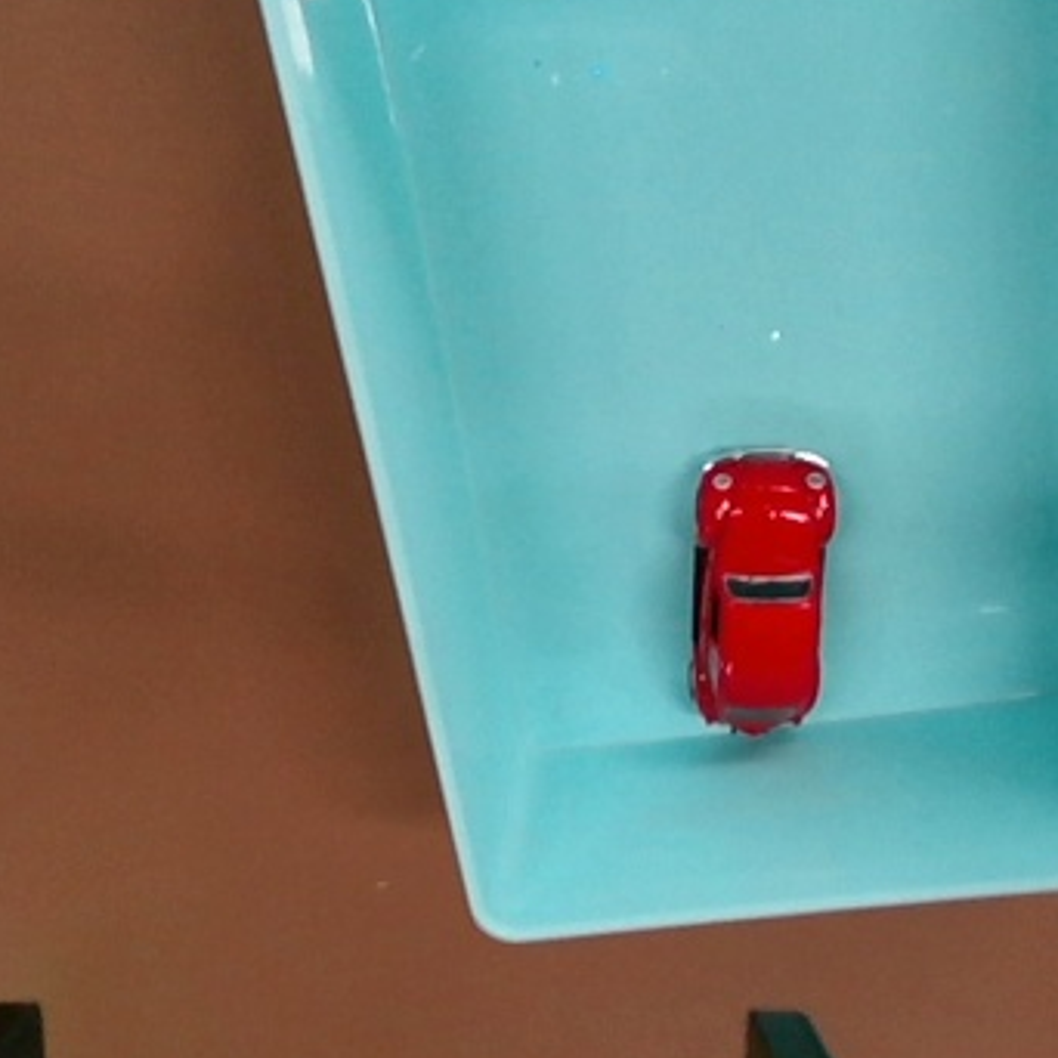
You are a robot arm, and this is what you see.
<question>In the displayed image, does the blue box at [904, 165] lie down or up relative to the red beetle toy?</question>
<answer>up</answer>
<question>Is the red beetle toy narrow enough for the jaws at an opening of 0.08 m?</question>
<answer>yes</answer>
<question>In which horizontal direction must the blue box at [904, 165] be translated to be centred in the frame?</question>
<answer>left</answer>
